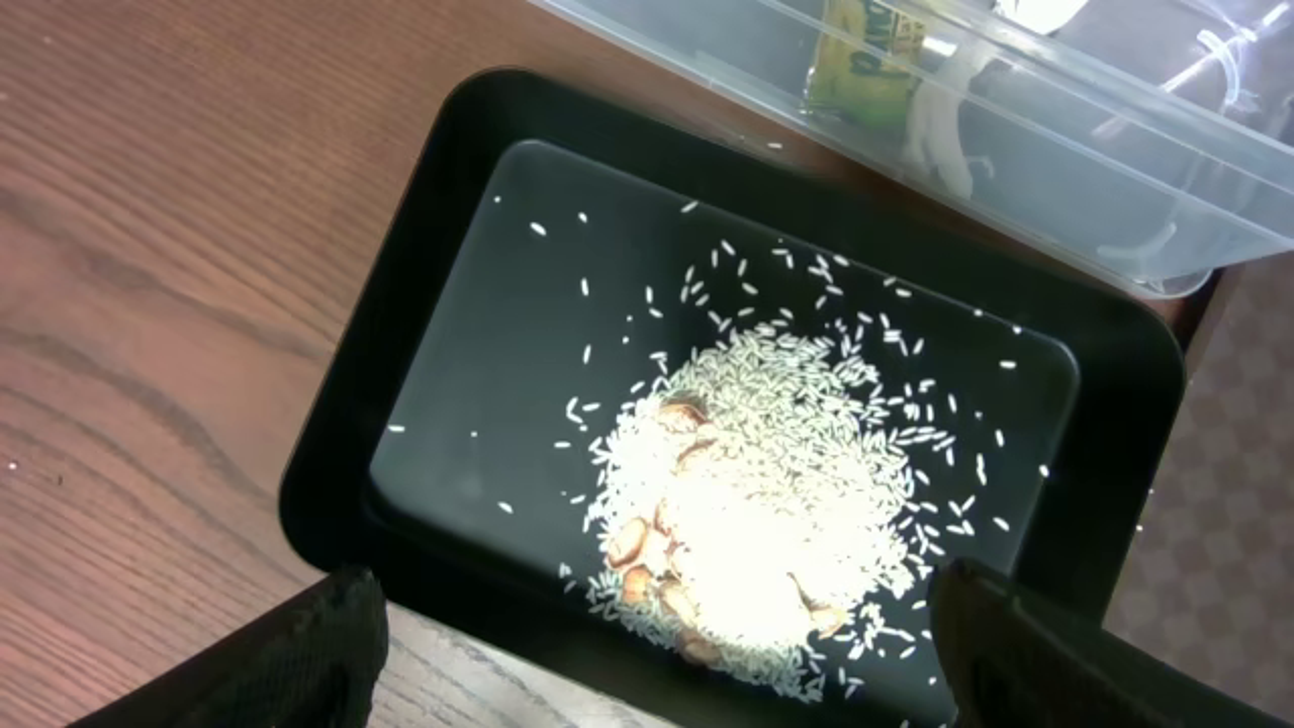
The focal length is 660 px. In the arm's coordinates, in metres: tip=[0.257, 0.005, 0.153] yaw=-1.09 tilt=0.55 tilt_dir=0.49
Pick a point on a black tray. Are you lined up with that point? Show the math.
Black tray: at (470, 375)
Spot straight below the gripper: (649, 489)
Offset right in the image ≈ -0.073 m
Offset up in the image ≈ 0.045 m
Image right, in the arm's axes = (cos(yaw), sin(yaw)) = (cos(-1.09), sin(-1.09)) = (0.462, -0.887)
Image up, in the arm's axes = (-sin(yaw), cos(yaw)) = (0.887, 0.462)
Move = offset right × image right + offset up × image up = -0.073 × (0.462, -0.887) + 0.045 × (0.887, 0.462) = (0.006, 0.086) m
Target = tip + move = (0.257, 0.005) + (0.006, 0.086) = (0.263, 0.091) m
Length of the move = √(0.006² + 0.086²) = 0.086 m
Lined up (within 0.02 m)? 0.086 ≥ 0.02, so no
